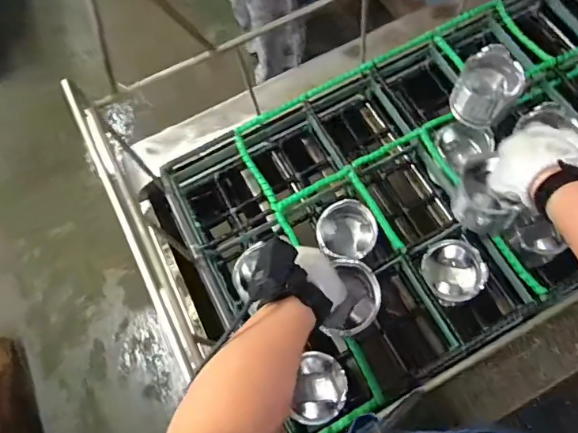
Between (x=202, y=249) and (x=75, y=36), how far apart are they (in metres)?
1.866

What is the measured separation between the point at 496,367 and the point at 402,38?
0.672 m

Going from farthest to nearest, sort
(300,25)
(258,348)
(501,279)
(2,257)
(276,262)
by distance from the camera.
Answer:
(2,257), (300,25), (501,279), (276,262), (258,348)

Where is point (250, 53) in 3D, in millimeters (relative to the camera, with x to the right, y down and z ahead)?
(-137, -588, 1642)

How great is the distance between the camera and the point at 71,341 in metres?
1.428

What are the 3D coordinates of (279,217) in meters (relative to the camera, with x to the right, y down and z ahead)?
(-0.013, 0.002, 0.689)

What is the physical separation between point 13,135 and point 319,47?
140.8cm

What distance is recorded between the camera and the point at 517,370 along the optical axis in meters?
0.629

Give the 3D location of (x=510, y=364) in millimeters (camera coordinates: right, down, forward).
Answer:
(321, 215, 632)

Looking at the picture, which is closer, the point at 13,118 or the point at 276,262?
the point at 276,262

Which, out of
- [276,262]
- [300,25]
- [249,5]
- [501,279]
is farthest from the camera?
[300,25]

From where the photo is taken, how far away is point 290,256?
0.464 metres

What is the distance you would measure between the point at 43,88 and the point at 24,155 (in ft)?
0.985

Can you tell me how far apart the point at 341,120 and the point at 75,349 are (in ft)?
3.639

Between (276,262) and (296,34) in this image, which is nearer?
(276,262)

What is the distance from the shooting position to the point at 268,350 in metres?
0.394

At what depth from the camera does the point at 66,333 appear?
4.668 ft

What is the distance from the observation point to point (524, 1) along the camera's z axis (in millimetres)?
906

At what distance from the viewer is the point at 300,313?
0.442 m

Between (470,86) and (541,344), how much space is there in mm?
395

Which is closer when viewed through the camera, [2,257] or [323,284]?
[323,284]

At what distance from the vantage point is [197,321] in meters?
0.770

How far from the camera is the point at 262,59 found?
149.0 centimetres
